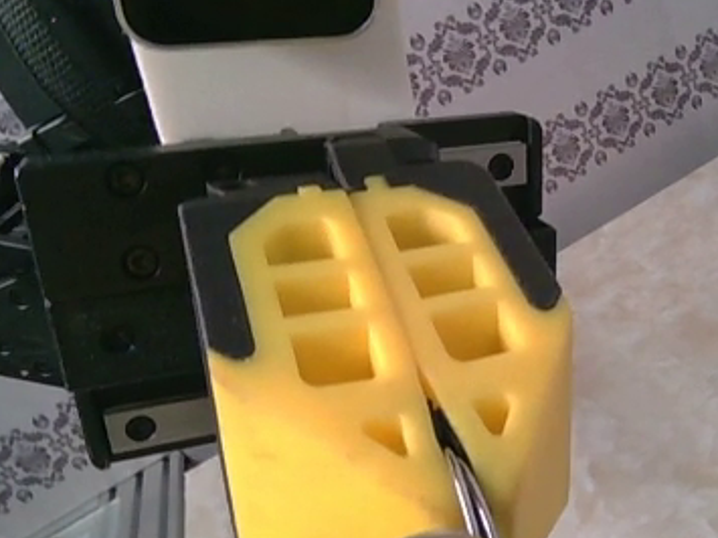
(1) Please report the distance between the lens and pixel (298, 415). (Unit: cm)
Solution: 9.6 centimeters
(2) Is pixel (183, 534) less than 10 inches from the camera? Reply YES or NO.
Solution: NO
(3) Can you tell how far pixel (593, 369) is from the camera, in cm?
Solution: 58.7 centimeters
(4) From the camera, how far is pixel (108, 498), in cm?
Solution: 80.4 centimeters
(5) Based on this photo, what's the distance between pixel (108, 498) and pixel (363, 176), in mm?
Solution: 751 millimeters
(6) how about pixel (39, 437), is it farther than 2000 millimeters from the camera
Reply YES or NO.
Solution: NO
